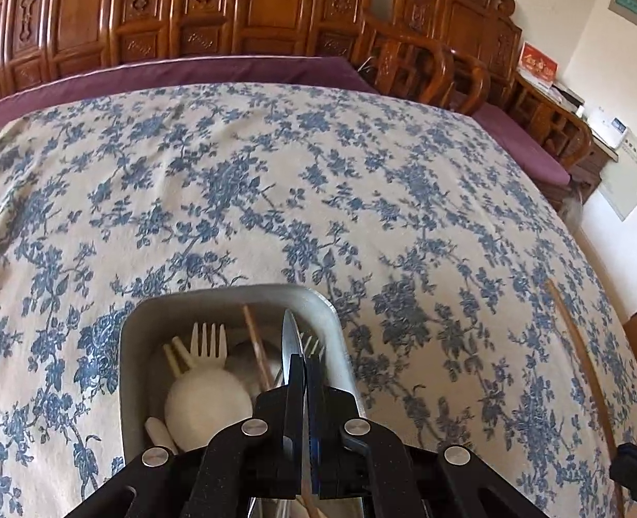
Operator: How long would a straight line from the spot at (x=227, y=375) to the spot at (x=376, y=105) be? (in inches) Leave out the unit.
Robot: 20.6
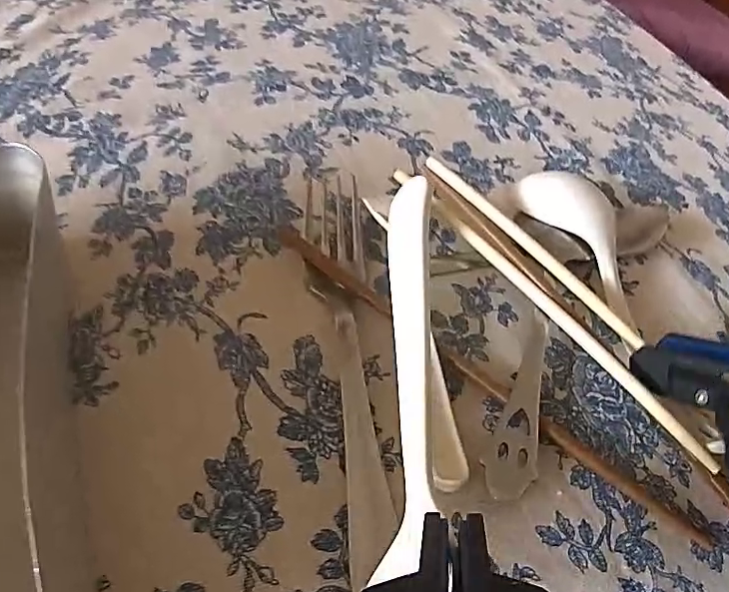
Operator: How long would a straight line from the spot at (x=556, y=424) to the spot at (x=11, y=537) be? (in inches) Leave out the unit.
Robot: 7.5
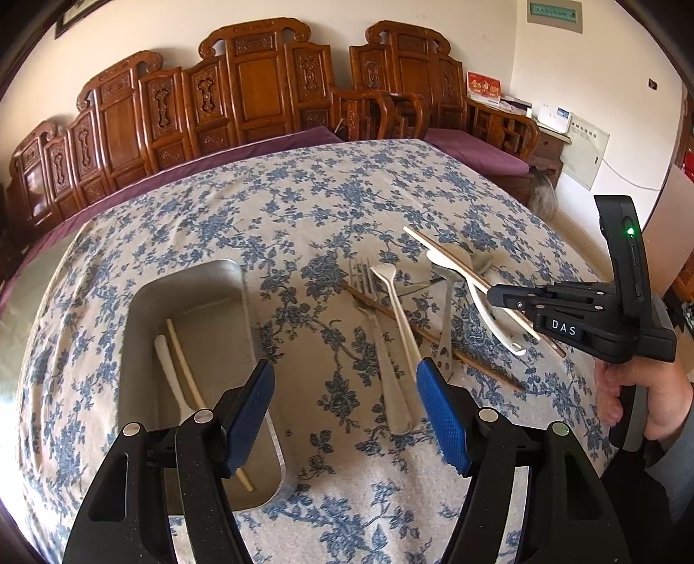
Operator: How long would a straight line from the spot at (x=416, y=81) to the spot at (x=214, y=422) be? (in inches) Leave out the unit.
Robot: 63.1
